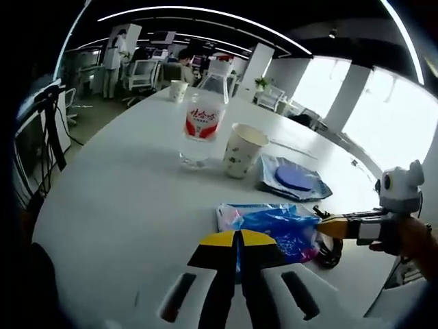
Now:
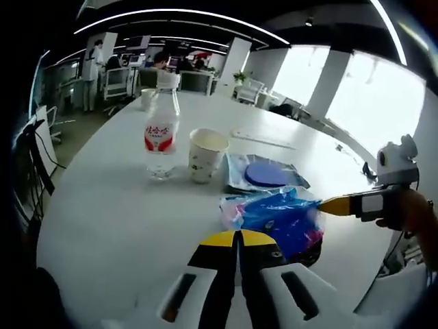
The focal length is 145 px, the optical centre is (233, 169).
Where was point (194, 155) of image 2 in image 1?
[235, 147]
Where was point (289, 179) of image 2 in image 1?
[314, 184]
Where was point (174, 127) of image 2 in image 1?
[221, 115]
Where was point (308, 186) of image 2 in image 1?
[329, 194]
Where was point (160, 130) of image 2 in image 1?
[207, 115]
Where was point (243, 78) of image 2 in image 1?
[265, 84]
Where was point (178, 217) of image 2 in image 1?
[212, 209]
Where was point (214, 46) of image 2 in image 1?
[237, 50]
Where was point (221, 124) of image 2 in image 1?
[248, 125]
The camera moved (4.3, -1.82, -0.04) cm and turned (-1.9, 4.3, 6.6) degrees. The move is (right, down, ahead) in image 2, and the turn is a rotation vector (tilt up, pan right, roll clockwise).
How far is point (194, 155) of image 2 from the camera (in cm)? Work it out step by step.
Same point in image 1: (235, 147)
Lens distortion: small
Corrected for the turn = (235, 147) rotated by (1.9, -4.3, -6.6) degrees = (221, 143)
Disparity in x = 221 - 194 = 27 px
Pixels from centre = 221 - 233 = -12 px
Depth = (focal length * move right - pixels from centre * move ahead) / disparity = (145 * 4.3 - (-12) * (-0.04)) / 27 = (623.5 - 0.48) / 27 = 623.02 / 27 = 23.1 cm
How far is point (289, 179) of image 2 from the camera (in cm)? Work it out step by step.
Same point in image 1: (314, 184)
Lens distortion: too large to triangulate
Depth: about 34.7 cm
